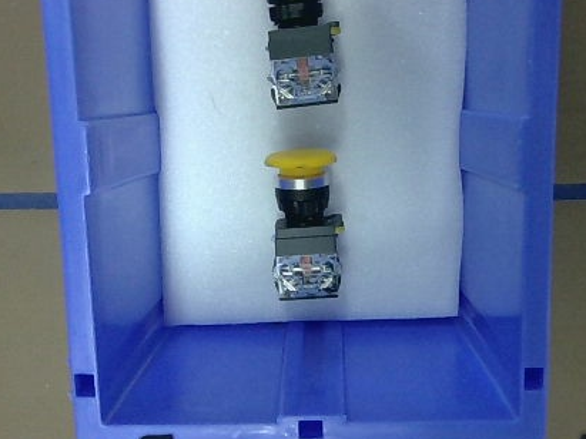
(1) Estimate the camera's range to the spot at (237, 137). Give it in millimeters.
Solution: 370
(2) Quick one: depth of the spot at (573, 270), in millimeters?
Solution: 407
(3) depth of the spot at (180, 160)
Give it in millimeters.
Solution: 374
(4) depth from camera for the spot at (220, 250)
Give it in millimeters.
Solution: 381
